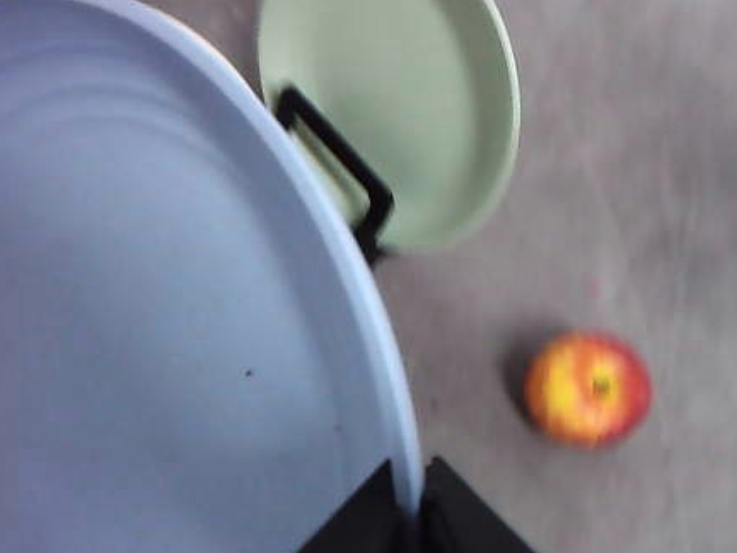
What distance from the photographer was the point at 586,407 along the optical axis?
1.532 feet

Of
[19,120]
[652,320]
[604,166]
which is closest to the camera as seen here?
[19,120]

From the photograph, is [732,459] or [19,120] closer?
[19,120]

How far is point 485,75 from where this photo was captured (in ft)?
1.439

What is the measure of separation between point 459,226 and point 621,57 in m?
0.331

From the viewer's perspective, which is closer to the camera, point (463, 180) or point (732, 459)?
point (463, 180)

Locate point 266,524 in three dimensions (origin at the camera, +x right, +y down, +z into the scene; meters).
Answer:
(-0.020, 0.050, 0.155)

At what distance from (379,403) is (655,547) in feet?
1.438

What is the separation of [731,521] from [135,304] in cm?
47.6

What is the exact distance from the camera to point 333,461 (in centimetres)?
14.5

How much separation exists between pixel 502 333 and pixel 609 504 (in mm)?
135

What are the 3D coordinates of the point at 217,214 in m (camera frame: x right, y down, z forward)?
(-0.029, -0.012, 0.151)

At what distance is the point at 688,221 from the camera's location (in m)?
0.621

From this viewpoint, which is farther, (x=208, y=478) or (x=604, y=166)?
(x=604, y=166)

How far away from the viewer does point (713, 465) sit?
0.523 metres

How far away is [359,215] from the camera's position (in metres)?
0.496

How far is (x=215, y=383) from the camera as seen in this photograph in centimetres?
15.8

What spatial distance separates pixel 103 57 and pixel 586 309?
464mm

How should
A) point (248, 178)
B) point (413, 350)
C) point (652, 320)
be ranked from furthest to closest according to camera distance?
point (652, 320) → point (413, 350) → point (248, 178)

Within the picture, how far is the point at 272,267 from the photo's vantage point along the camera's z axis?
5.75 inches

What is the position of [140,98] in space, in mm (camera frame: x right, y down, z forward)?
(-43, -34, 154)

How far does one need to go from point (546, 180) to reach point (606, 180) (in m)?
0.053

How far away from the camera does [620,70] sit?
0.682 m
